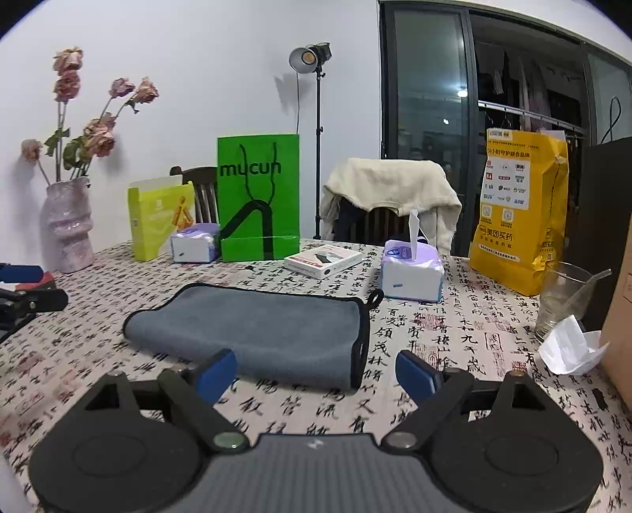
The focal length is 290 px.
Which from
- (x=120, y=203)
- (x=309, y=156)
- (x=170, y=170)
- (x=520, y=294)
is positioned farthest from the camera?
(x=309, y=156)

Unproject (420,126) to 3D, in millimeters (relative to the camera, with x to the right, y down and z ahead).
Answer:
(719, -1097, 1749)

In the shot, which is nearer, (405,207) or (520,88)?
(405,207)

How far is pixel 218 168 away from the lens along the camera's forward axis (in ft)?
1.775

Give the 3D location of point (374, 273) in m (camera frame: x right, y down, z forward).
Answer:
(0.109, -0.020, 0.558)

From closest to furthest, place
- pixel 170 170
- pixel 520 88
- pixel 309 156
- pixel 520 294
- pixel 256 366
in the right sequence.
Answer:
pixel 256 366, pixel 520 294, pixel 170 170, pixel 309 156, pixel 520 88

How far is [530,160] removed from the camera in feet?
1.266

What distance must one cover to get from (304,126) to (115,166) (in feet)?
4.172

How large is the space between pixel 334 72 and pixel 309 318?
1.881 meters

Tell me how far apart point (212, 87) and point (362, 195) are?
2.883ft

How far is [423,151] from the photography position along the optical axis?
5.958 ft

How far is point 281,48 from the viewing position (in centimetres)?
143.3

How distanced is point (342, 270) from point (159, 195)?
474mm

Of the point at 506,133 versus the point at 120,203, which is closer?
the point at 506,133

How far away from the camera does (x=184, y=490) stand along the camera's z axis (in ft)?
0.124

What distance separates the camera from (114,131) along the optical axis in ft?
2.213

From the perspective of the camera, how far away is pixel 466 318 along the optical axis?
39.1 cm

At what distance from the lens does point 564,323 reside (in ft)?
0.842

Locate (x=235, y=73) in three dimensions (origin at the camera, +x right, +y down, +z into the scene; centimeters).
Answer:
(-41.1, -104.6, 114.4)

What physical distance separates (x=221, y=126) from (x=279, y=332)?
47.64 inches

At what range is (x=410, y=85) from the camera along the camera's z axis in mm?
1644

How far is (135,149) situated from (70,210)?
15.09 inches

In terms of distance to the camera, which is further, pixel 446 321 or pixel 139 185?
pixel 139 185
